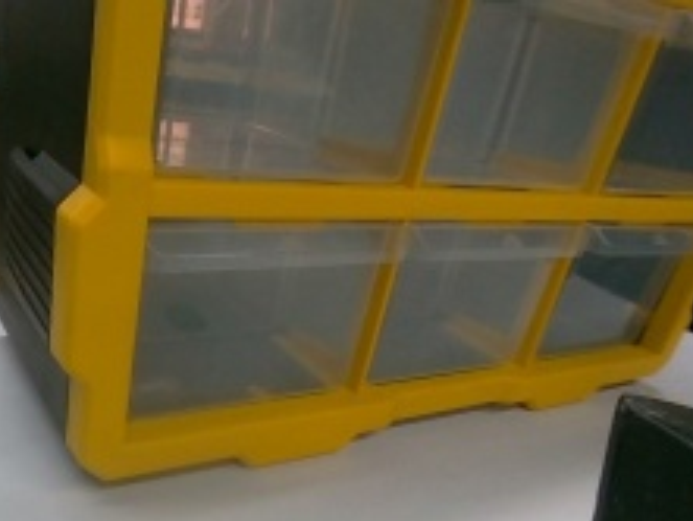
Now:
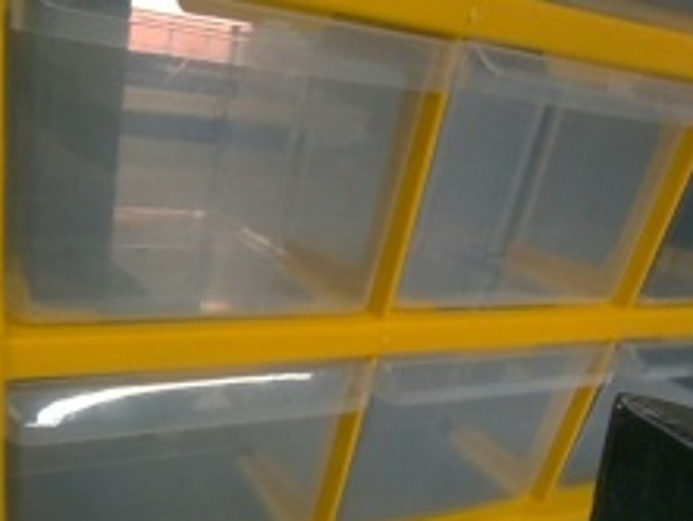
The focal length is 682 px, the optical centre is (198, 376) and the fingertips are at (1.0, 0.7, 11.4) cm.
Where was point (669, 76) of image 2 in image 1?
out of view
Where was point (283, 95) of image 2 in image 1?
out of view
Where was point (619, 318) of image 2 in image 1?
[587, 202]
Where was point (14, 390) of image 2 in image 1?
[151, 227]
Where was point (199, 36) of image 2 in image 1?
out of view
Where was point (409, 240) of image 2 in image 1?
[436, 124]
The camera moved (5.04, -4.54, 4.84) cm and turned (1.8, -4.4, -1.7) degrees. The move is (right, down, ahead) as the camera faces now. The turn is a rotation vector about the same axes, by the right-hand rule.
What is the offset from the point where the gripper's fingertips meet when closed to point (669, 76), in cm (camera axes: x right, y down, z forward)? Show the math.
Match in image 1: out of view, so can't triangulate
Depth by eye ≈ 21.7 cm
Right of the camera ≈ 15.2 cm
Down from the camera ≈ -9.7 cm
From the fingertips = (right, down, depth) − fingertips = (15.2, -9.7, 21.7) − (1.0, 0.7, 11.4) = (14.2, -10.4, 10.3) cm
Between the fingers? no
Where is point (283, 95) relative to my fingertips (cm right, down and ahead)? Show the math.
Match in image 1: out of view, so can't triangulate
Depth by eye ≈ 17.3 cm
Right of the camera = (x − centre x) × depth / focal length = (283 − 198) × 17.3 / 682 = 2.2 cm
Down from the camera = (y − centre y) × depth / focal length = (95 − 376) × 17.3 / 682 = -7.1 cm
From the fingertips = (right, down, depth) − fingertips = (2.2, -7.1, 17.3) − (1.0, 0.7, 11.4) = (1.2, -7.8, 5.9) cm
Between the fingers? no
